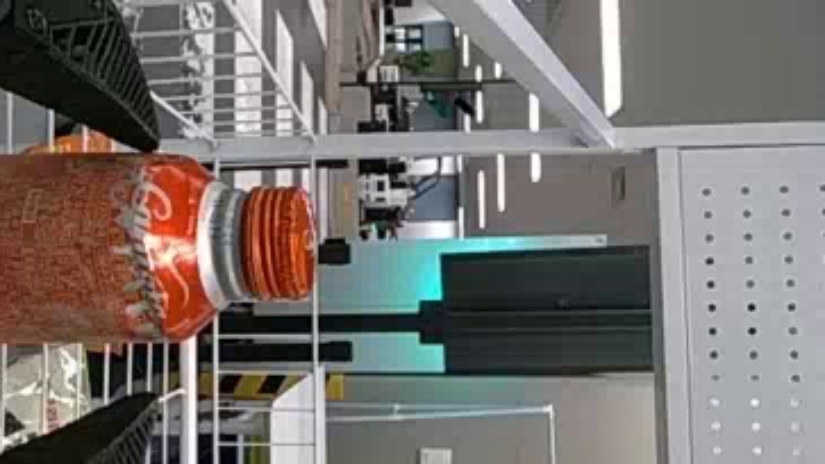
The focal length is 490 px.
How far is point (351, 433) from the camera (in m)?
1.999
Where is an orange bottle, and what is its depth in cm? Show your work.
Pixel: (85, 244)
Endpoints: (129, 153), (129, 340)
Apparent size = 340 − 153 = 187 px
Physical size ≈ 5.8 cm
Depth = focal length × physical size / apparent size = 490 × 5.8 / 187 = 15.2 cm
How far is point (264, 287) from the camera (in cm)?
15.4
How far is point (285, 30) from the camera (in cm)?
395.8
